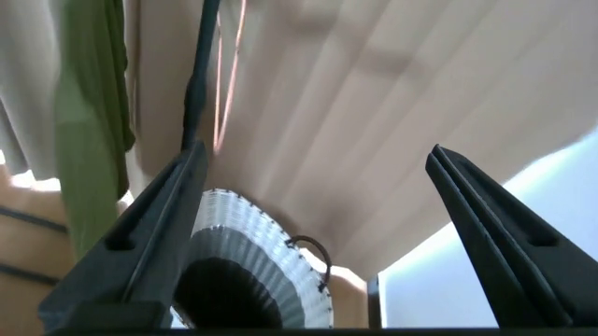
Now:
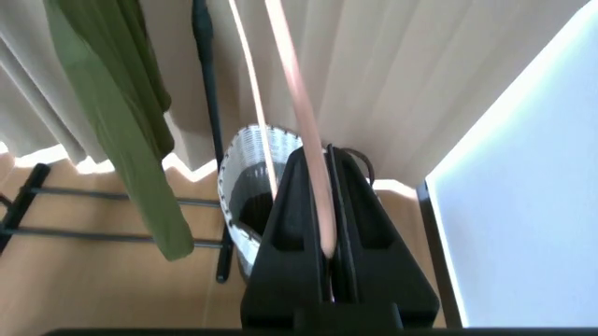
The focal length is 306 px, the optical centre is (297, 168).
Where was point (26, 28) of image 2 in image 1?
[16, 33]
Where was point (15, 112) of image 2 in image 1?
out of view
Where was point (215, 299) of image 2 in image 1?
out of view
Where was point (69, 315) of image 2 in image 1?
out of view
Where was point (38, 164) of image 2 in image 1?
out of view
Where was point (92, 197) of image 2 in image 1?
[18, 217]
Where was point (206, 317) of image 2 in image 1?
out of view
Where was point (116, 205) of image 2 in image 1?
[44, 233]
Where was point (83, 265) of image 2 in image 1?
out of view
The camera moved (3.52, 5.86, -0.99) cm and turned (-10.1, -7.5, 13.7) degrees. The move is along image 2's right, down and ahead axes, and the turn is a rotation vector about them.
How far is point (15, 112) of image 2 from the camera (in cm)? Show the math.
In image 1: out of view, so can't triangulate
Estimated depth ~ 96.3 cm
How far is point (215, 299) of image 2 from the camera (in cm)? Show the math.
In image 1: out of view, so can't triangulate
Estimated depth ~ 96.8 cm
